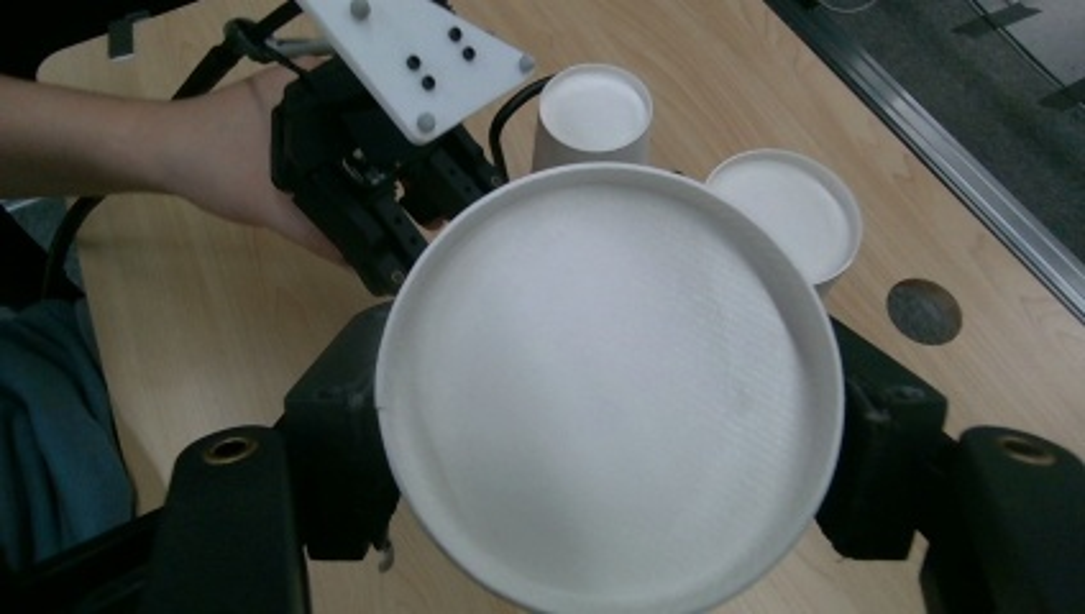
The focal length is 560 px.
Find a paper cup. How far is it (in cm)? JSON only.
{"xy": [592, 126], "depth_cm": 26.2}
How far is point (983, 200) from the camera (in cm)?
108.8
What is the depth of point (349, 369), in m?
0.074
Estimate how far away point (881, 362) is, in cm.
7.8
